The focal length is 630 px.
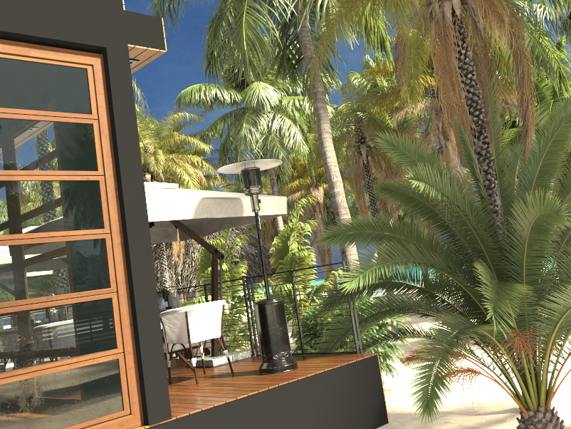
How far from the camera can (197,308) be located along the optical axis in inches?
258

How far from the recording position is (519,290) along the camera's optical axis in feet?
20.2

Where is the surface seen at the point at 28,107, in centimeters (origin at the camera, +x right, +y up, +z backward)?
(-187, 78, -465)

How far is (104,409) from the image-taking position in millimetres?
4668

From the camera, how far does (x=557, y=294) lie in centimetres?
682

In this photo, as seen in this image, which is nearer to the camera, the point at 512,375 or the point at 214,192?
the point at 214,192

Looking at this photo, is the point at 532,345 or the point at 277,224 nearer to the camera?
the point at 532,345

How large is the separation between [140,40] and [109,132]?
2.86ft

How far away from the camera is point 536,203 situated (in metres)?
6.35

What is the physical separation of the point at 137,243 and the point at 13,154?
3.56 ft

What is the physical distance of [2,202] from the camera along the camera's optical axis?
14.5 feet

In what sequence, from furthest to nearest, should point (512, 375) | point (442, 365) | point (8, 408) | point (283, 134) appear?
point (283, 134) → point (512, 375) → point (442, 365) → point (8, 408)

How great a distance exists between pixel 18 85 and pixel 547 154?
217 inches

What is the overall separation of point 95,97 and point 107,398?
7.48 feet

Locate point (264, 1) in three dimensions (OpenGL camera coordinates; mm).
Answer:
(-584, 5901, -17342)

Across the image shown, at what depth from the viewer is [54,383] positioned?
4464 mm

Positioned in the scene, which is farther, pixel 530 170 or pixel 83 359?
pixel 530 170

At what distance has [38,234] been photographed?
454 centimetres

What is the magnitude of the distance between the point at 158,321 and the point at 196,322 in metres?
1.64

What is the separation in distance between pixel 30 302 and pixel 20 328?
0.18 meters

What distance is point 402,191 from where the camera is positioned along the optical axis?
363 inches

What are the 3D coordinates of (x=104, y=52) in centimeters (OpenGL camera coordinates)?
(-145, 130, -508)

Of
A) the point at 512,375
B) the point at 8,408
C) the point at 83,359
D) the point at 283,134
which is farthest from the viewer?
the point at 283,134
